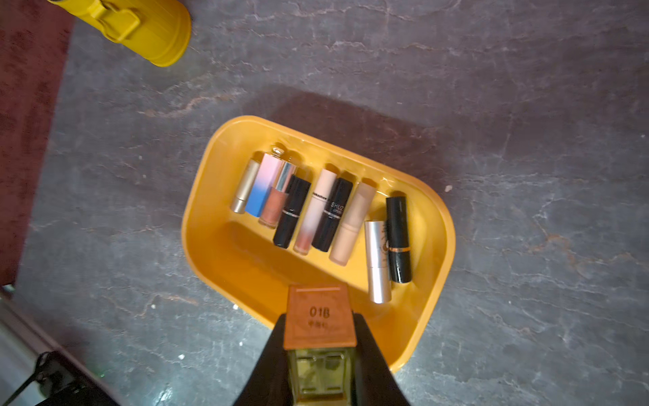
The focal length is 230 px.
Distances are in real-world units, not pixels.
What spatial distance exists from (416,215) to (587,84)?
181 mm

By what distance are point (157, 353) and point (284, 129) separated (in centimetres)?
36.2

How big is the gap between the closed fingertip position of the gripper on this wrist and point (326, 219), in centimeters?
15.2

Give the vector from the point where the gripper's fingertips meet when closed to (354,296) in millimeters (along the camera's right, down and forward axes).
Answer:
(38, 51, 158)

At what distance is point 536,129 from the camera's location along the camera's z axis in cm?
21.1

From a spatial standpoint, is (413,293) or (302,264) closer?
(413,293)

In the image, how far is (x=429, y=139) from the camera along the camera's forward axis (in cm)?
23.7

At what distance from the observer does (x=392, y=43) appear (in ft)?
0.82

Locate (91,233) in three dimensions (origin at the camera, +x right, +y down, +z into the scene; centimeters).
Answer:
(-38.5, 5.6, 38.2)

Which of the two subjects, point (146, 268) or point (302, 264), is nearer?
point (302, 264)

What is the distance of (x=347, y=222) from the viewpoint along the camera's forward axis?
23.7cm

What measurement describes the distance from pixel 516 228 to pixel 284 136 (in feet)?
0.78

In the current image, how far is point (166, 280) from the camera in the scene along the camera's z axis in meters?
0.33

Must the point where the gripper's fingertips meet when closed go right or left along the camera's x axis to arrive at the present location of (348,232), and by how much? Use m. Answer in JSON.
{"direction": "right", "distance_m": 0.029}

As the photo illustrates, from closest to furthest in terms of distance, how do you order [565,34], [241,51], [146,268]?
[565,34] → [241,51] → [146,268]

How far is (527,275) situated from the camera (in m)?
0.21

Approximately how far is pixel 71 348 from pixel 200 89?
0.47 meters

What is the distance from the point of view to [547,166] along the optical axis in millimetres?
208

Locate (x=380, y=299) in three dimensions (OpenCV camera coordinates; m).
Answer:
(0.059, 0.093, 0.225)

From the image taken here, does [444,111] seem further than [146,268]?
No

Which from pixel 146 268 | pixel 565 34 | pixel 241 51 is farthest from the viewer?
pixel 146 268

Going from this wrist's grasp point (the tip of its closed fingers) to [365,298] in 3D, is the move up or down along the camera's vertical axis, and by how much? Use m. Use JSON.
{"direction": "down", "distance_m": 0.051}

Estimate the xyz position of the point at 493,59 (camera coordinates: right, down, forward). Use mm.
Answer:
(170, -127, 222)

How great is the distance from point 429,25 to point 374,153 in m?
0.14

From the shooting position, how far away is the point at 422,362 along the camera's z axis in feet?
0.77

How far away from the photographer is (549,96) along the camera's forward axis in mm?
209

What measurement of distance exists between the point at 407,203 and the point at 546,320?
0.16m
